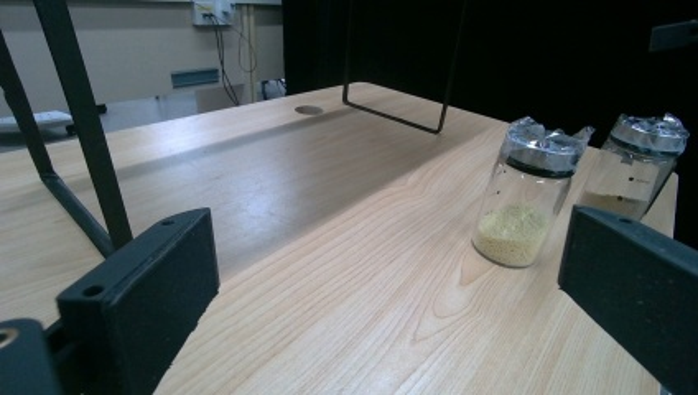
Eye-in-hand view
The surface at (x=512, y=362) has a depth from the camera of 258mm.
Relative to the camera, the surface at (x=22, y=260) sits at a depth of 309mm.
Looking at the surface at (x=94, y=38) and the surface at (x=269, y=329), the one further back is the surface at (x=94, y=38).
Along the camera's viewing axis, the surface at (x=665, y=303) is 70mm out.
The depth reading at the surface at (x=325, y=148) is 587mm.
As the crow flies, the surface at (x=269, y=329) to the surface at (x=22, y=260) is 232mm.
